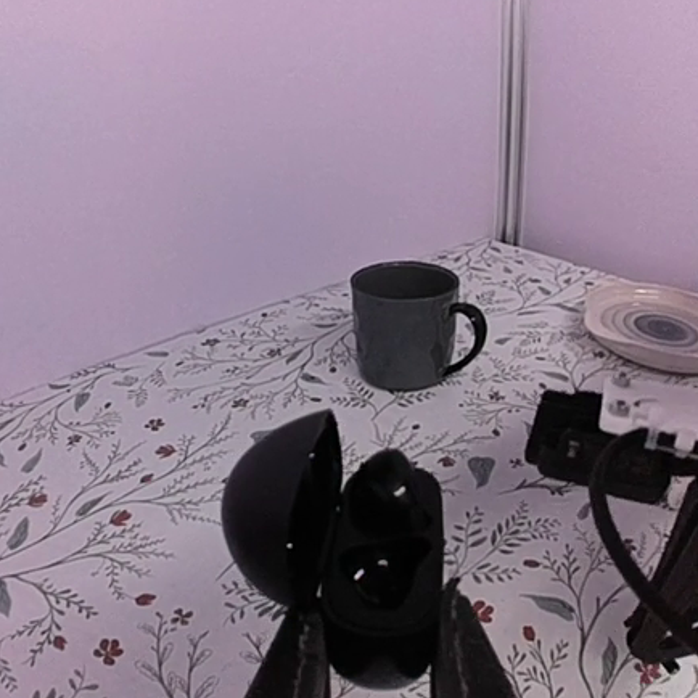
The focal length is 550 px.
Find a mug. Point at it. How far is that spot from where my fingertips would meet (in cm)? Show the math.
Where the fingertips would meet: at (379, 619), depth: about 9.4 cm
Mug: at (412, 341), depth: about 43.4 cm
Ahead = object depth - fingertip depth = 43.4 - 9.4 = 34.0 cm
Right of the fingertips: about 2.7 cm
Down from the fingertips: about -5.2 cm
Distance = sqrt(ahead^2 + right^2 + down^2) = sqrt(34.0^2 + 2.7^2 + (-5.2)^2) = 34.5 cm
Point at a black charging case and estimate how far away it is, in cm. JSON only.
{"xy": [353, 550], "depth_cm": 9.0}
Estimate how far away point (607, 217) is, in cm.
74.0
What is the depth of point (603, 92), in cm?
67.5
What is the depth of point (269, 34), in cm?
50.8
